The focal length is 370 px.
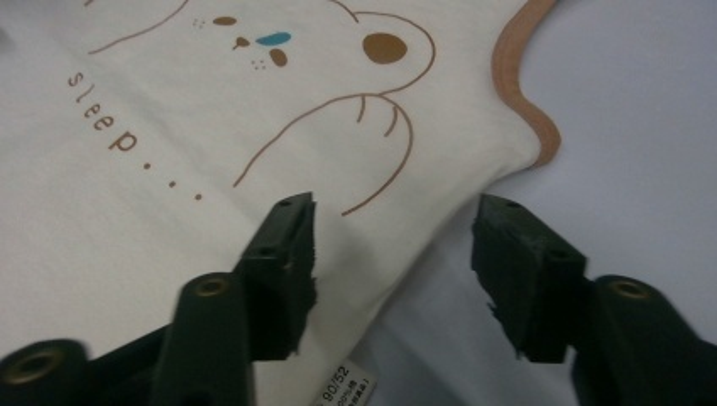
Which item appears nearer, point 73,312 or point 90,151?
point 73,312

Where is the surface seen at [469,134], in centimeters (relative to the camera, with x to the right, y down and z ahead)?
(4.2, -2.6, 13.9)

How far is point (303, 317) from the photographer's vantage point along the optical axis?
7.9 centimetres

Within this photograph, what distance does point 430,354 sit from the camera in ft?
0.333

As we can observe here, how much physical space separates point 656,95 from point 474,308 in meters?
0.123

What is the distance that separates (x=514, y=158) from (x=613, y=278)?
7.3 cm

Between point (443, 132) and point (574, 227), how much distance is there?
5.5 centimetres

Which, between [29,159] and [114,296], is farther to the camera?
[29,159]

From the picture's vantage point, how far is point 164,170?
138 millimetres

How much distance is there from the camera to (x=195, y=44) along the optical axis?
0.578ft

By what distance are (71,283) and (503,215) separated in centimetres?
13.0

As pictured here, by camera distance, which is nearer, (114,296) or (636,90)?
(114,296)

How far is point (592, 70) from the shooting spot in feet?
0.517

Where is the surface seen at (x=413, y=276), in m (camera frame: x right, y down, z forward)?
(0.017, 0.023, 0.113)

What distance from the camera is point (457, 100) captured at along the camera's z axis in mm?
149

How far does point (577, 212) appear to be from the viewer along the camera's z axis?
0.122 metres

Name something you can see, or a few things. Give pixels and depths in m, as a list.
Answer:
- small care label (342, 386): 0.098 m

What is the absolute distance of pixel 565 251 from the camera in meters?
0.068
